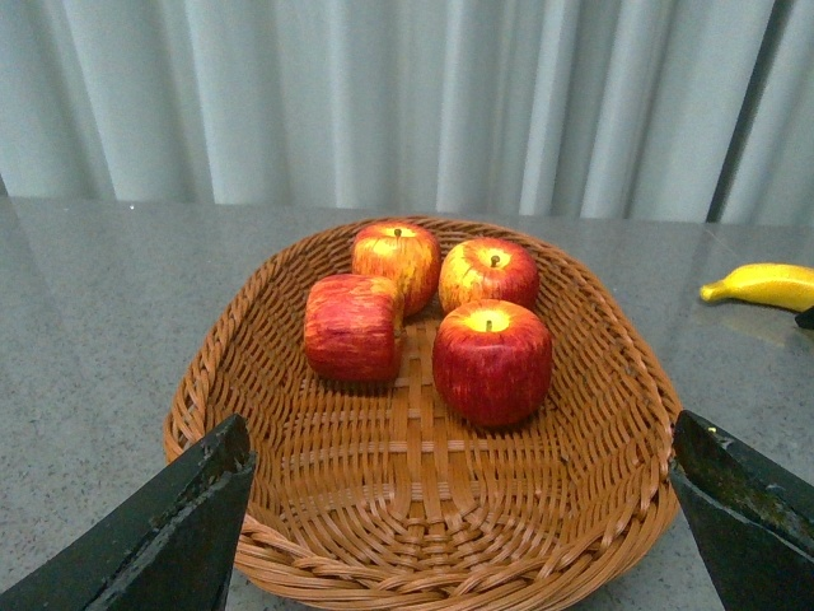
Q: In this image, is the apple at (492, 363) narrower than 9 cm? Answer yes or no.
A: yes
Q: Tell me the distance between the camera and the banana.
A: 44 cm
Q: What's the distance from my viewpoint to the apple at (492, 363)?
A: 26 cm
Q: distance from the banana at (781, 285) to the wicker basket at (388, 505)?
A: 41 cm
